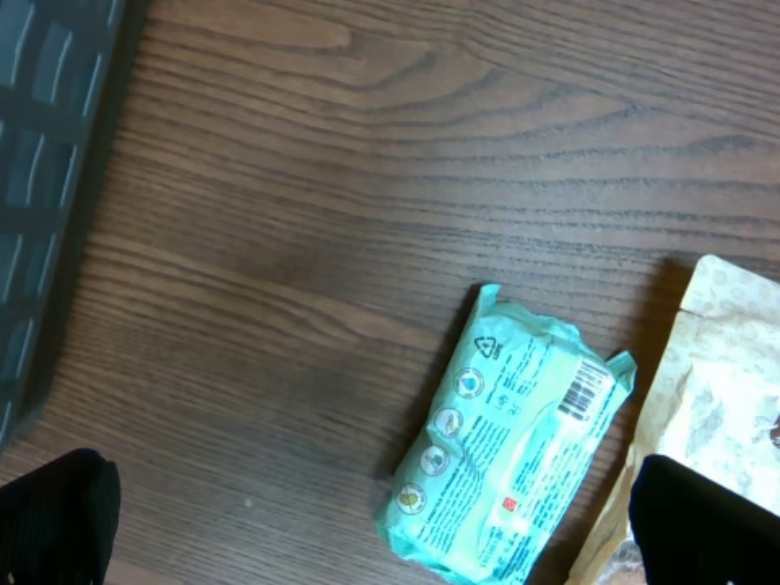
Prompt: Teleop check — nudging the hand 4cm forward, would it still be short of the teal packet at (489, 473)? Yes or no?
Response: yes

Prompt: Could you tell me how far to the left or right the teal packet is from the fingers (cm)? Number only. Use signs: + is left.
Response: -5.3

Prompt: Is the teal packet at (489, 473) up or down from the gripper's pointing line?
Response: down

